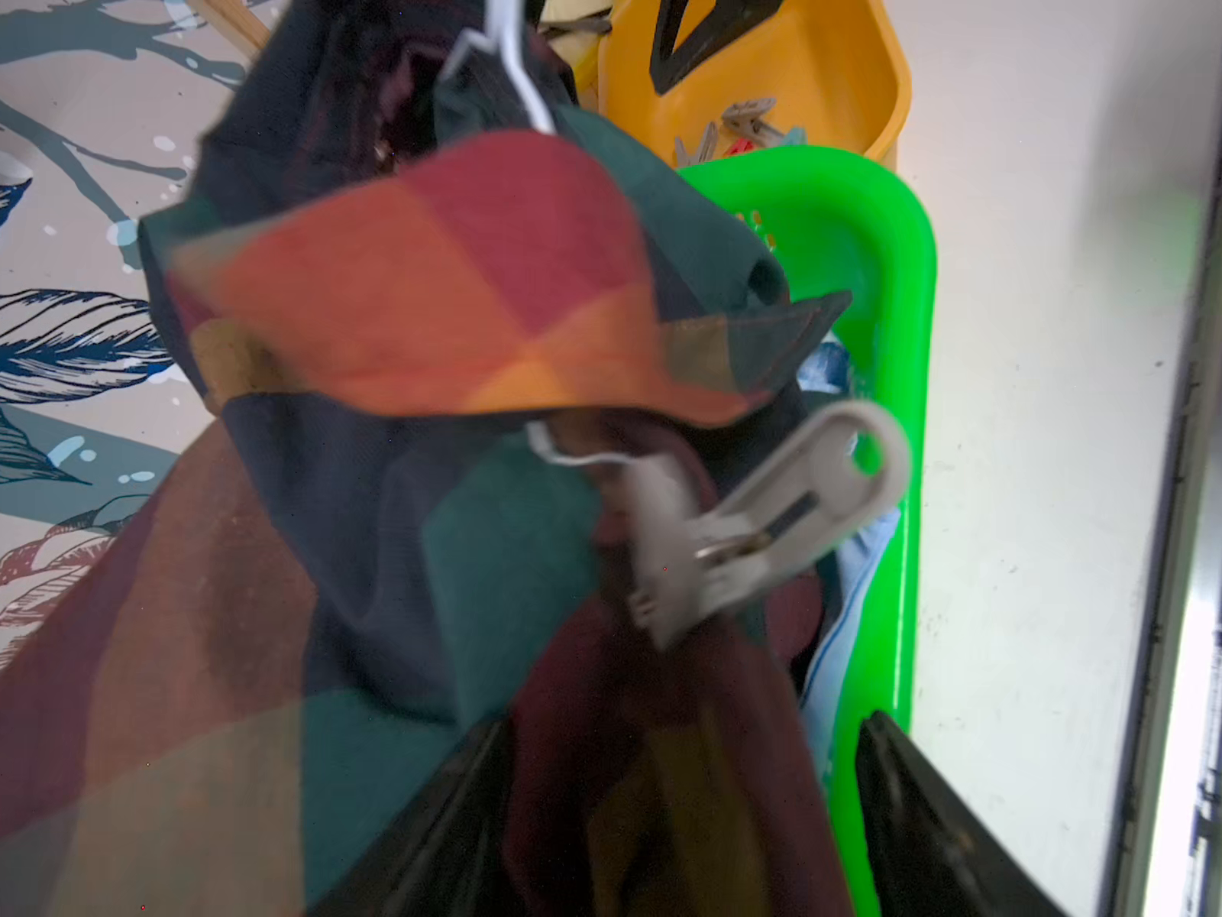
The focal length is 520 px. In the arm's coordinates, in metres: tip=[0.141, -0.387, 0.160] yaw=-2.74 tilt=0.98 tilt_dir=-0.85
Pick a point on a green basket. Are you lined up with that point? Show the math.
Green basket: pixel (838, 218)
Where the gripper would land if lowered vertically: (820, 720)
Gap right in the picture ≈ 0.044 m
Gap up in the picture ≈ 0.164 m
Picture right, in the arm's axes = (cos(yaw), sin(yaw)) = (cos(-2.74), sin(-2.74)) = (-0.920, -0.391)
Picture up, in the arm's axes = (-sin(yaw), cos(yaw)) = (0.391, -0.920)
Move = gap right * picture right + gap up * picture up = 0.044 * (-0.920, -0.391) + 0.164 * (0.391, -0.920) = (0.024, -0.168) m
Target = tip + move = (0.141, -0.387) + (0.024, -0.168) = (0.165, -0.555) m
Distance to move = sqrt(0.024^2 + (-0.168)^2) = 0.170 m
Lined up (within 0.02 m)? 0.170 >= 0.02, so no
